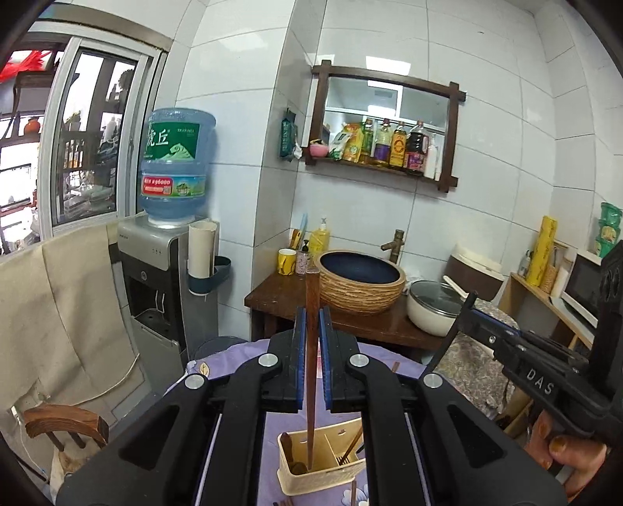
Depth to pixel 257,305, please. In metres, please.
0.869 m or so.

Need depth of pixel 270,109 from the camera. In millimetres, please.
The depth is 730 mm.

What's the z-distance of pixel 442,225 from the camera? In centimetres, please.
Somewhere near 106.5 cm.

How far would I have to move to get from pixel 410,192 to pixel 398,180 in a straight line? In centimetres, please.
The distance is about 8.7 cm.

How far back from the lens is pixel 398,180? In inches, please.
Estimated at 42.0 in.

